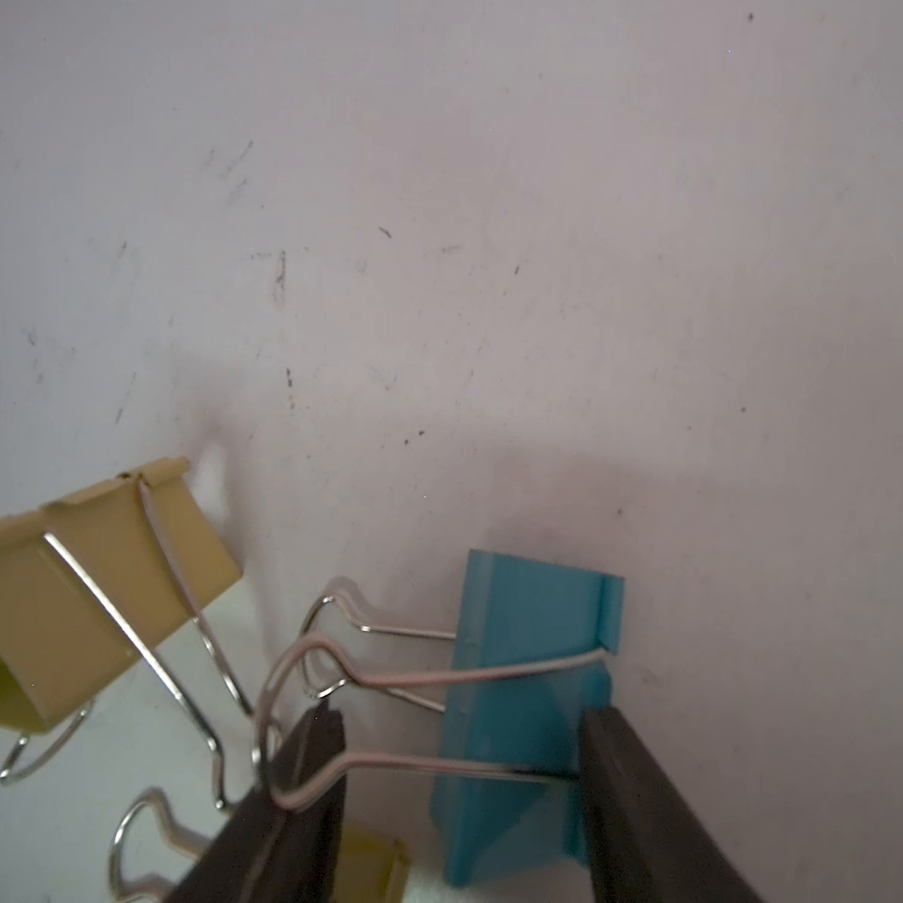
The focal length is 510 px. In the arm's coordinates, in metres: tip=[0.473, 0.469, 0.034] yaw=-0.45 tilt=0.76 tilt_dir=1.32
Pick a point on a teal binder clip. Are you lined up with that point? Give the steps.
Teal binder clip: at (537, 634)
Spot straight below the gripper: (476, 739)
Gap right in the picture ≈ 0.011 m
Gap up in the picture ≈ 0.018 m
Picture right, in the arm's axes = (cos(yaw), sin(yaw)) = (cos(-0.45), sin(-0.45)) = (0.900, -0.435)
Picture up, in the arm's axes = (-sin(yaw), cos(yaw)) = (0.435, 0.900)
Move = gap right × picture right + gap up × picture up = 0.011 × (0.900, -0.435) + 0.018 × (0.435, 0.900) = (0.018, 0.011) m
New position = tip + move = (0.473, 0.469) + (0.018, 0.011) = (0.491, 0.480) m
Distance to move = √(0.018² + 0.011²) = 0.021 m
Lined up (within 0.02 m)? 0.021 ≥ 0.02, so no
